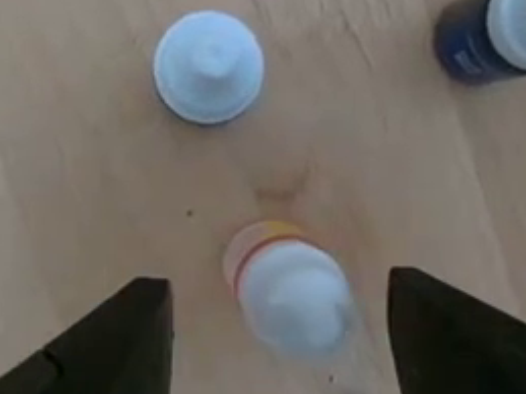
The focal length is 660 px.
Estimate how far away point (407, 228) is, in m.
0.136
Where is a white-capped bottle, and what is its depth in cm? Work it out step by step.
Position in the image: (285, 277)
Edge pixels: (244, 311), (339, 266)
Span in the image = √((339 − 244)² + (311 − 266)²) = 105 px
Actual span ≈ 1.7 cm
Distance = focal length × actual span ÷ span in the image = 660 × 1.7 ÷ 105 = 10.7 cm
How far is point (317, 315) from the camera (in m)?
0.092
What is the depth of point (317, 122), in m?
0.135
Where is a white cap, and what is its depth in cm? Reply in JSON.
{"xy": [208, 66], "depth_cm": 9.1}
